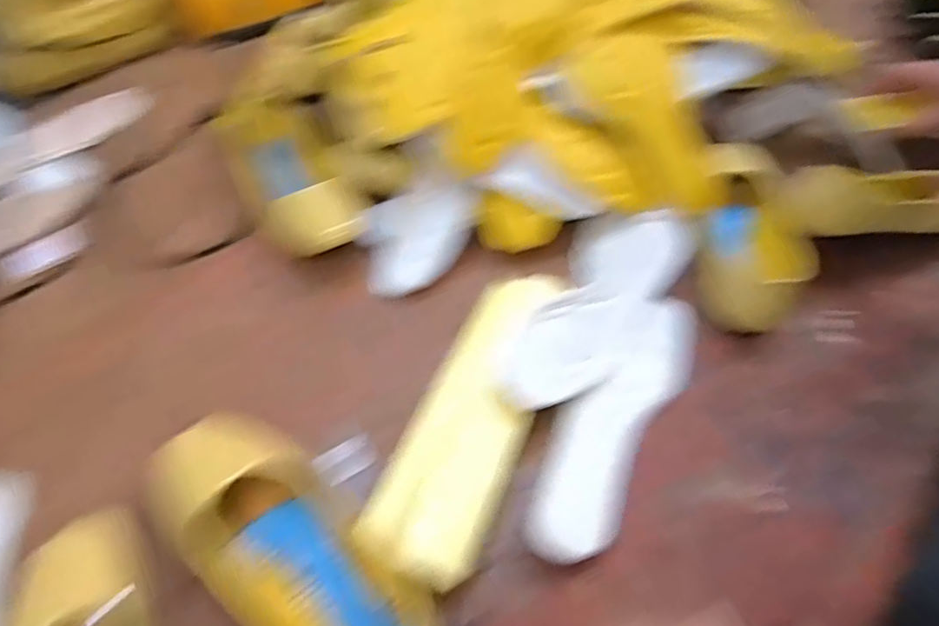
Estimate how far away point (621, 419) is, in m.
0.502
